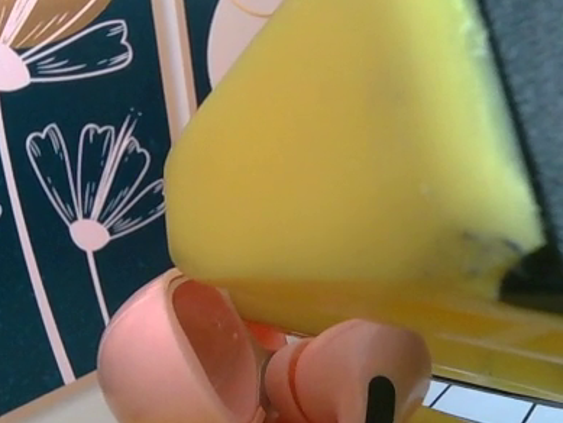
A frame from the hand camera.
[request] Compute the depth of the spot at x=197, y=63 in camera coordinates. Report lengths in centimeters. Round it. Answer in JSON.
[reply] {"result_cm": 66}
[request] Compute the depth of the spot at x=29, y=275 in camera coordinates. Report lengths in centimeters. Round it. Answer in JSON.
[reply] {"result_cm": 52}
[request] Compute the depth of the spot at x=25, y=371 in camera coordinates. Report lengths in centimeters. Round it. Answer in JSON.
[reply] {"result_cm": 52}
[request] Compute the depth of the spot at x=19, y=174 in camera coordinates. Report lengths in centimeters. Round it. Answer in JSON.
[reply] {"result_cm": 51}
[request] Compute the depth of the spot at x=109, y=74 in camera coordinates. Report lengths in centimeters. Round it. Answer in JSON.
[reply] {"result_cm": 58}
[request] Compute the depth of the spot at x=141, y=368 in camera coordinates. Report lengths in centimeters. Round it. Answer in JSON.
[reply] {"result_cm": 7}
